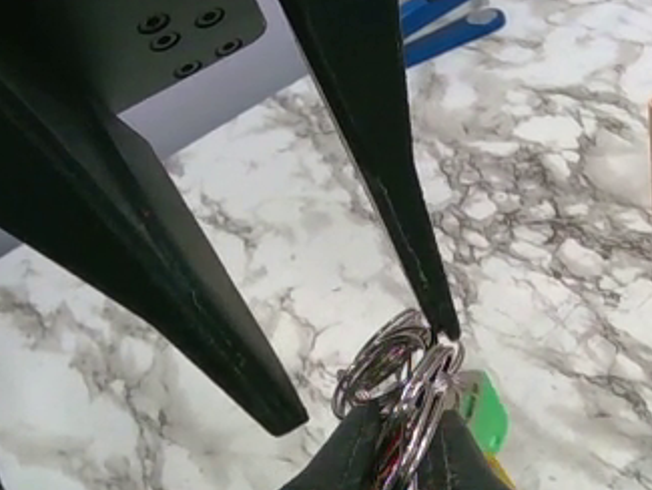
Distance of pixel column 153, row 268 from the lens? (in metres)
0.135 m.
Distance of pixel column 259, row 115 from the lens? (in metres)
0.751 m.
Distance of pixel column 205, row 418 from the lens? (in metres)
0.493 m.
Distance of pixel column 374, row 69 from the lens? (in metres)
0.128 m.
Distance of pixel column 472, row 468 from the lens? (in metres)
0.104 m.
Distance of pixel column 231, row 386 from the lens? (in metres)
0.151 m.
